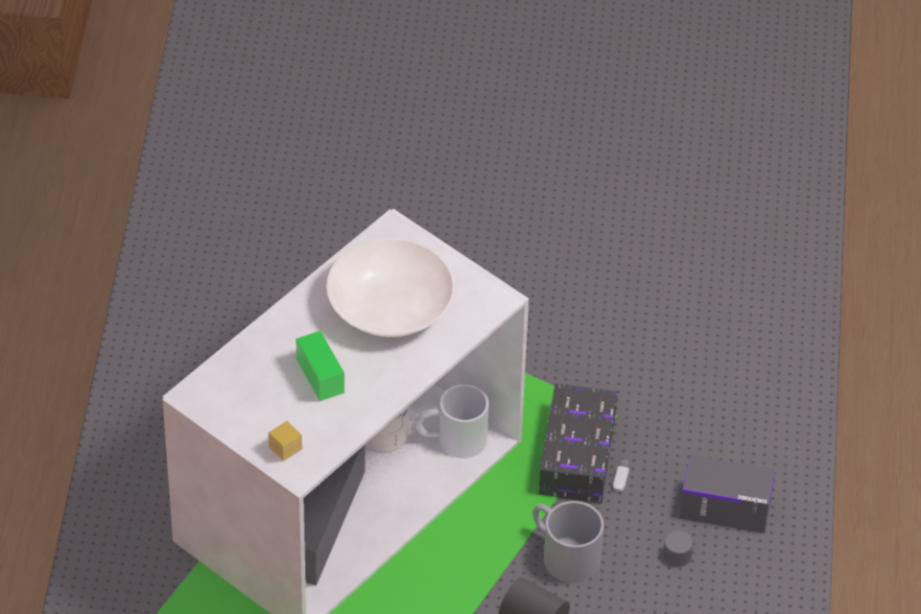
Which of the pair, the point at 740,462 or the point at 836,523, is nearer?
the point at 740,462

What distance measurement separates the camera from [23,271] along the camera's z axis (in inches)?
261.09

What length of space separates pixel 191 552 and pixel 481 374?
0.505m

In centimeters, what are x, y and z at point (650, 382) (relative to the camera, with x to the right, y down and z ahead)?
(29.0, 11.5, 535.5)

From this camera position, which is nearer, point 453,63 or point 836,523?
point 453,63

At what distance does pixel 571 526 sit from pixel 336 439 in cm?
46.0

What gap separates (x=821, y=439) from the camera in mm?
5288

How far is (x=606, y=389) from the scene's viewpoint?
5.260 m

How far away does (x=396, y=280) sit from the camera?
5.036 meters

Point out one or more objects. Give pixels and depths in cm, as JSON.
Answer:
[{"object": "cube", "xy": [285, 440], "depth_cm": 480.4}]

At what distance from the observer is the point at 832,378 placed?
17.606 feet

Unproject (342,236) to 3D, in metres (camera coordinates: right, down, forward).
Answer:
(-0.185, -0.111, 5.538)

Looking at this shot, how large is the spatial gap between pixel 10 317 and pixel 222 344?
49.69 inches

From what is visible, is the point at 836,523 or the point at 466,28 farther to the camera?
the point at 836,523

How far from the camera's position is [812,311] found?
214.73 inches

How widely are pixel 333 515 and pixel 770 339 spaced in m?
0.786

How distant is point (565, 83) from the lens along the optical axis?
5.766 m

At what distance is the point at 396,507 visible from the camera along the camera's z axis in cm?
517.6
